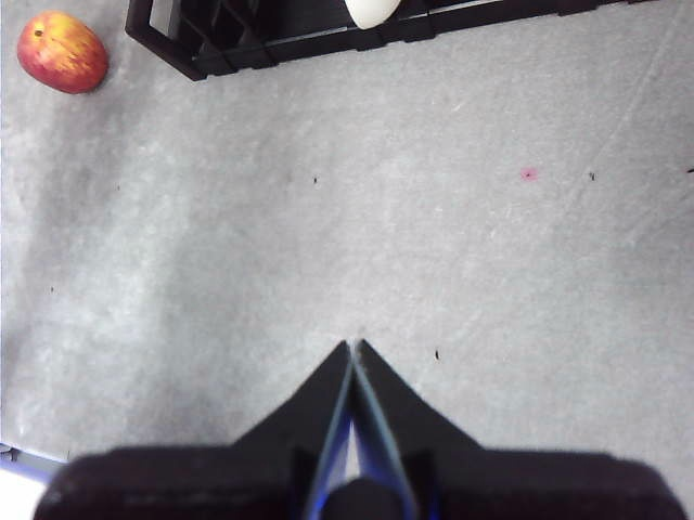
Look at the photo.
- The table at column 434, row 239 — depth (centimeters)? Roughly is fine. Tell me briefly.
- I'd say 34 centimetres.
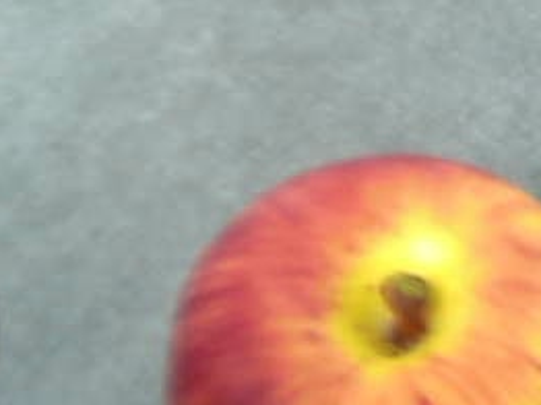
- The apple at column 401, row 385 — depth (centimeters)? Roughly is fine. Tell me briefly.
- I'd say 12 centimetres.
